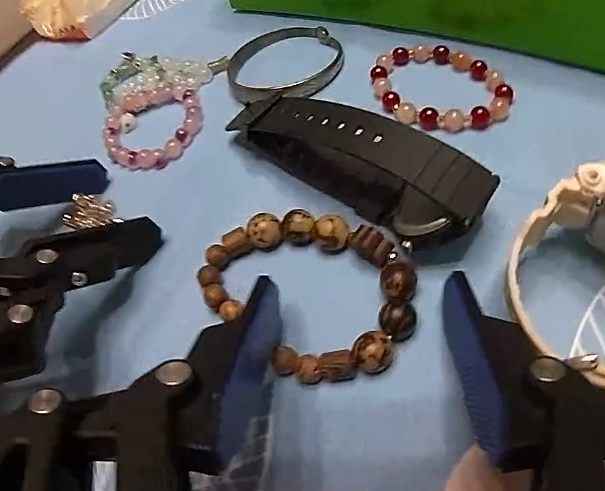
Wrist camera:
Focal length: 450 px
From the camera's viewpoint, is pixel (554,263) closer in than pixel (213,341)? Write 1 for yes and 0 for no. 0
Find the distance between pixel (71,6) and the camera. 28.7 cm
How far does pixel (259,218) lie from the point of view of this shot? 15.2 cm
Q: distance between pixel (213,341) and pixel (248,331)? 0.9 cm
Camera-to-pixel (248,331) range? 10.4 cm
